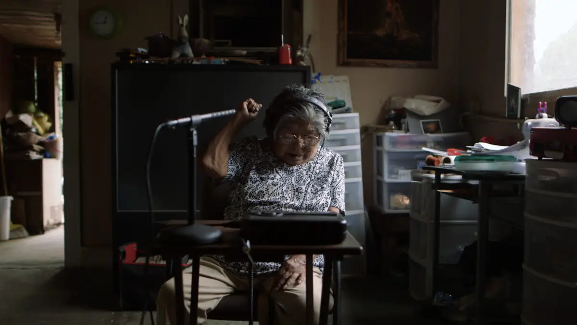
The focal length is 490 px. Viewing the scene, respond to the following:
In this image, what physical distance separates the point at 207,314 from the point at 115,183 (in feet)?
5.50

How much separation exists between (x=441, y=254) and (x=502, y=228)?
1.27 feet

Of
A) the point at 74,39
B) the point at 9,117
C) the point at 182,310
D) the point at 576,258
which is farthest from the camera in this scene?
the point at 9,117

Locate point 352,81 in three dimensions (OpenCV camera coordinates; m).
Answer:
(0.48, -0.61, 3.66)

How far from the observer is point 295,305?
1.52 metres

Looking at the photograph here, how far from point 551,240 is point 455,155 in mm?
926

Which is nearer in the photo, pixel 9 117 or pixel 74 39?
pixel 74 39

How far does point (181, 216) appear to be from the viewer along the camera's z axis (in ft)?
9.93

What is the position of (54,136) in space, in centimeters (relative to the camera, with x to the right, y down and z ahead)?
(-263, -29, 550)

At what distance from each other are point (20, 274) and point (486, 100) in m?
3.44

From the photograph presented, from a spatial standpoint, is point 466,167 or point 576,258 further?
point 466,167

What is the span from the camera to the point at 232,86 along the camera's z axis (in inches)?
118

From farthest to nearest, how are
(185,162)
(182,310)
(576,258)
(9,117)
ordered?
(9,117) > (185,162) > (576,258) > (182,310)

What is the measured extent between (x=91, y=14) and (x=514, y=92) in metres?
2.89

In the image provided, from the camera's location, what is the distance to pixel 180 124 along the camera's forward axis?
3.73ft

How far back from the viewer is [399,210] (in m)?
3.38

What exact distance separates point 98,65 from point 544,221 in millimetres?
3057

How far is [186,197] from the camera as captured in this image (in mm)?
3020

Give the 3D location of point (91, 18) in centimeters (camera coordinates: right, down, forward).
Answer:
(-141, -103, 351)

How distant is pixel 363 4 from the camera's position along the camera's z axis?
3.58 metres

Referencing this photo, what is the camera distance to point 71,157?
141 inches

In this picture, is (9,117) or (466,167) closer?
(466,167)

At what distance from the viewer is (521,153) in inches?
85.4
